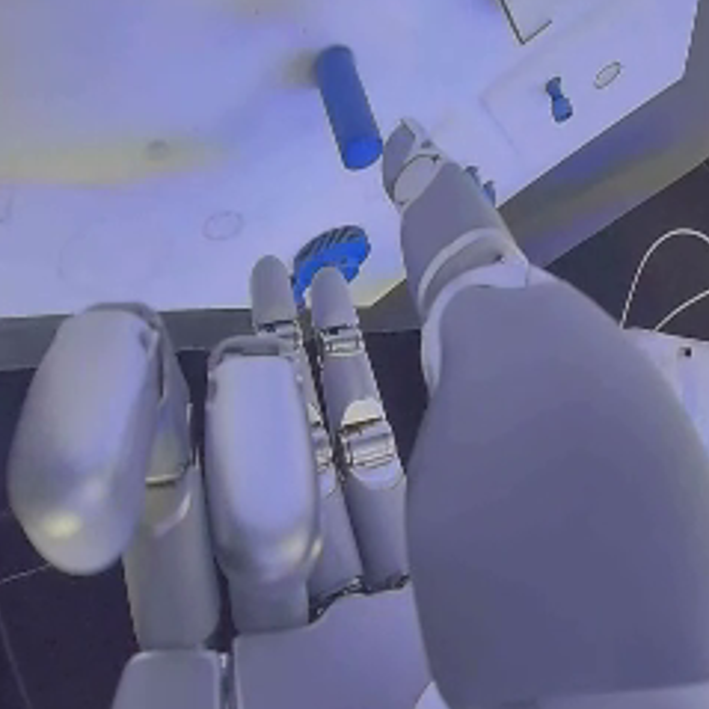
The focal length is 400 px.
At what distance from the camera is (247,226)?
0.238m

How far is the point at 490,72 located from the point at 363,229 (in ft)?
0.457

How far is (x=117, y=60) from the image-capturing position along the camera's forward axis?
0.374 feet

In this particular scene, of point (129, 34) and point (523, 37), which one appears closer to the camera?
point (129, 34)

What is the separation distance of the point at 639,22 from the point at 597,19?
4.4cm

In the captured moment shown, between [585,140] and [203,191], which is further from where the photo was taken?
[585,140]

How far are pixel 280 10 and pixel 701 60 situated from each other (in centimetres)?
36.2

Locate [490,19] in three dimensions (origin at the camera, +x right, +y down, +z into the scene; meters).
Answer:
(0.059, -0.130, 0.157)

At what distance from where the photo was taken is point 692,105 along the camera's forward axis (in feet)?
0.973

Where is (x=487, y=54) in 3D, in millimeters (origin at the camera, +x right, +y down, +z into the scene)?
(64, -126, 178)

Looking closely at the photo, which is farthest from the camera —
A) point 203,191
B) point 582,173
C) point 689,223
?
point 689,223

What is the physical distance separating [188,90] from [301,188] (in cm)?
9.5

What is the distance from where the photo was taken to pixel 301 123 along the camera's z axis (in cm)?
18.3

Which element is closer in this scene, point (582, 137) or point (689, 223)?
point (582, 137)

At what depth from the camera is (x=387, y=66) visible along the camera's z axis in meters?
0.169

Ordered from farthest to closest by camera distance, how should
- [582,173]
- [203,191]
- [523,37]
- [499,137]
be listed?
[582,173]
[499,137]
[203,191]
[523,37]

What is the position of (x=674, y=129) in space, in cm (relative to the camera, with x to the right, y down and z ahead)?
(37.2, -22.2, 34.4)

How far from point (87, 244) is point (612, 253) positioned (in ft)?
2.569

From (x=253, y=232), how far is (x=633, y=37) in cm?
26.8

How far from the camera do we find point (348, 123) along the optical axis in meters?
0.135

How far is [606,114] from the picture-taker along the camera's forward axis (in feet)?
0.868

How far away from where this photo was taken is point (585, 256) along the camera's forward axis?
67.5cm

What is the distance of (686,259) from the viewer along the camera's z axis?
55.9 centimetres
